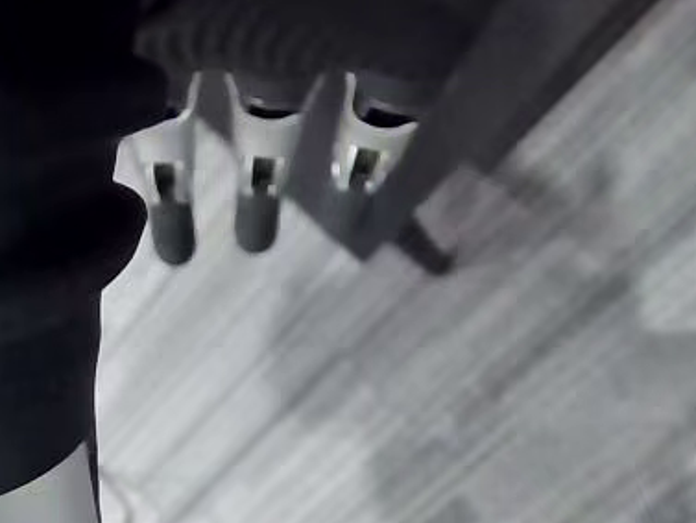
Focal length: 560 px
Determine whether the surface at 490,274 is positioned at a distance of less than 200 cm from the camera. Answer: Yes.
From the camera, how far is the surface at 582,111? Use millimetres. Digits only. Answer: 678
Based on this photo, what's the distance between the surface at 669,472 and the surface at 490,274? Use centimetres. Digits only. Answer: 25.9
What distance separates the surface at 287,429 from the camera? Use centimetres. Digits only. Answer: 70.4
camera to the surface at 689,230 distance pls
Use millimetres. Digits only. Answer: 610
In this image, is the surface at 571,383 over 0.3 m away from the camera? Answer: Yes.
